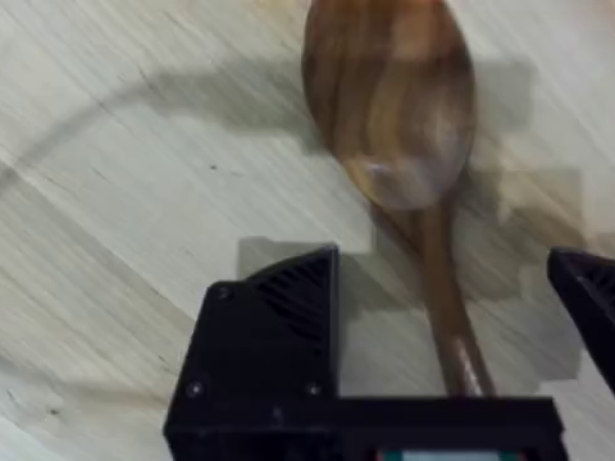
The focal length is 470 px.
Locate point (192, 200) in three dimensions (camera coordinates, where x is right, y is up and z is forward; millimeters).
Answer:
(-50, 13, 208)

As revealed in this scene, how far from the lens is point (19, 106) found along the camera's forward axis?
202 millimetres

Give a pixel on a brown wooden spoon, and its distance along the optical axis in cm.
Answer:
(396, 115), 19.1 cm

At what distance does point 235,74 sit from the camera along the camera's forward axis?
202 millimetres

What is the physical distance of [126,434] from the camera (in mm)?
222

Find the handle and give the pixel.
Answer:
(449, 320)

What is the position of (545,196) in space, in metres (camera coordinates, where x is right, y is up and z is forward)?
(0.110, 0.016, 0.209)

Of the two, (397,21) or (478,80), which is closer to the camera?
(397,21)

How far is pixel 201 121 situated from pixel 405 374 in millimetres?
148

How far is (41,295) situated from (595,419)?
0.879ft

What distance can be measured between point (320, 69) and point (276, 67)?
23mm

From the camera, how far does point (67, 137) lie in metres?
0.204

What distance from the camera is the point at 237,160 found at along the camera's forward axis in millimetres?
206

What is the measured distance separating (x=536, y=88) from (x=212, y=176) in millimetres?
150

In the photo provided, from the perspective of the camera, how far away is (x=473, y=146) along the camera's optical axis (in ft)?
0.678

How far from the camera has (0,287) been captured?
0.212 m

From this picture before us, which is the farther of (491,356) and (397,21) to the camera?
(491,356)

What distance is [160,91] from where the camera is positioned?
0.663 ft
